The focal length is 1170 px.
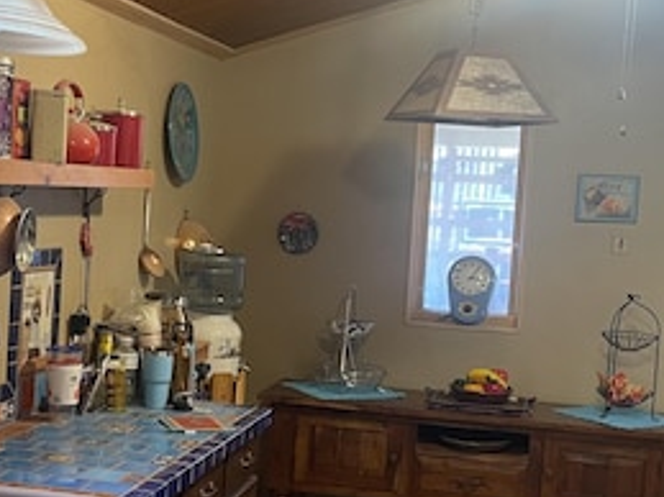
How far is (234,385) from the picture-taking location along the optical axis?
4.54 m

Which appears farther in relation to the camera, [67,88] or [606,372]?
[606,372]

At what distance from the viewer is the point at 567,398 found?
503 centimetres

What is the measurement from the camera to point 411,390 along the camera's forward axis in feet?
16.9

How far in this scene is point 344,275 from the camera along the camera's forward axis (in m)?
5.24

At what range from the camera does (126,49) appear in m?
4.14

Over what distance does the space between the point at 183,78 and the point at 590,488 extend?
90.6 inches

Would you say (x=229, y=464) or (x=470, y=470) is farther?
(x=470, y=470)

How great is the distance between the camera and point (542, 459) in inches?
182

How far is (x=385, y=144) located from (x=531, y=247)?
773 millimetres

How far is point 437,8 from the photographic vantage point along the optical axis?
5143 millimetres

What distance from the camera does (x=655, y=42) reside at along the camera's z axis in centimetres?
497

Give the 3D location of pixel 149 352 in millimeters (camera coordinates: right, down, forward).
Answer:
(-621, 354, 3937)

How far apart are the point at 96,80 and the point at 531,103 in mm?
1529

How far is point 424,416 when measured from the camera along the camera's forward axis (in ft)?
15.4

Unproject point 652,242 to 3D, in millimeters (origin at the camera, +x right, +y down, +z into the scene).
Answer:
(1324, -21, 4969)

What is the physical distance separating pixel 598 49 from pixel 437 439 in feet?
5.74

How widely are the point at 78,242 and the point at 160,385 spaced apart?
544mm

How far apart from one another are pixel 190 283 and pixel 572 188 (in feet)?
5.44

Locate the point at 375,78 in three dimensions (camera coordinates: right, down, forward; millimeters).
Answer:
(185, -741, 5204)
